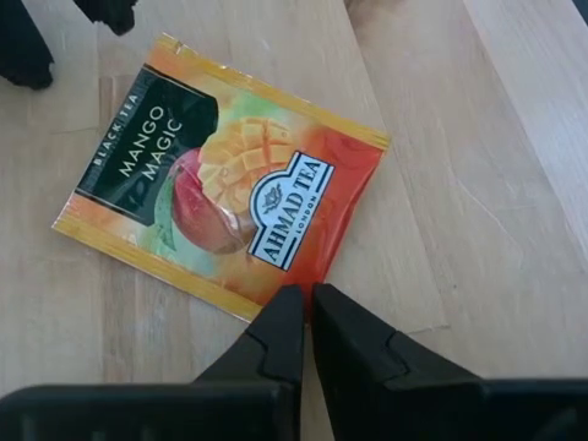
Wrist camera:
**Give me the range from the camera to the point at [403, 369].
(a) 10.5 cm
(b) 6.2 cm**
(b) 6.2 cm

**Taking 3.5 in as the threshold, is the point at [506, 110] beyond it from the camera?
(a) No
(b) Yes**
(b) Yes

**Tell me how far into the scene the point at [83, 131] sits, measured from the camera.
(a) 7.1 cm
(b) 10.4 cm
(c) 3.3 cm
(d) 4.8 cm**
(b) 10.4 cm

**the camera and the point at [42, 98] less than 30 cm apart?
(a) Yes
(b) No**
(a) Yes

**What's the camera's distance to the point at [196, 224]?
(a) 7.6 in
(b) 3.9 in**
(b) 3.9 in

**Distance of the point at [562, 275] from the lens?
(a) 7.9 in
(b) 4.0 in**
(b) 4.0 in

